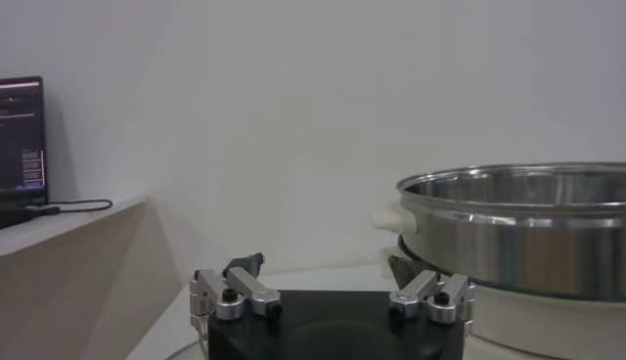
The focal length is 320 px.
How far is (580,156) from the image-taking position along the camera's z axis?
0.671 metres

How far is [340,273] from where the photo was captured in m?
0.667

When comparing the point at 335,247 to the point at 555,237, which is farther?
the point at 335,247

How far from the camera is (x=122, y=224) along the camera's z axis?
0.697m

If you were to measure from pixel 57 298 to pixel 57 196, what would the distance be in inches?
9.43

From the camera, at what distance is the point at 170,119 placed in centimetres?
67.0

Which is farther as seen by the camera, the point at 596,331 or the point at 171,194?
the point at 171,194

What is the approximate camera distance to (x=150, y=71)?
659mm

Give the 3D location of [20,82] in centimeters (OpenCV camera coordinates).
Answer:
(-59.0, -19.7, 63.8)

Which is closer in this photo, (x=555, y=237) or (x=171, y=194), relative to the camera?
(x=555, y=237)

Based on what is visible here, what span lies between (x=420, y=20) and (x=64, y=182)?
0.821 meters

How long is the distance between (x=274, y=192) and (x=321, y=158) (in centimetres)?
12.2

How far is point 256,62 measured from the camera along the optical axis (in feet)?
2.153

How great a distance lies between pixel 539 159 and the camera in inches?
26.48

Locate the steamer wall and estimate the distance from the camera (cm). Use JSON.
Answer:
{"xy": [518, 225], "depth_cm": 25.5}

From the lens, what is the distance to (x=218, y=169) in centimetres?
68.2

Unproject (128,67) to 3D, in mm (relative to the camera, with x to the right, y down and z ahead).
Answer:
(-383, -235, 658)

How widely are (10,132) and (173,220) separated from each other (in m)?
0.358
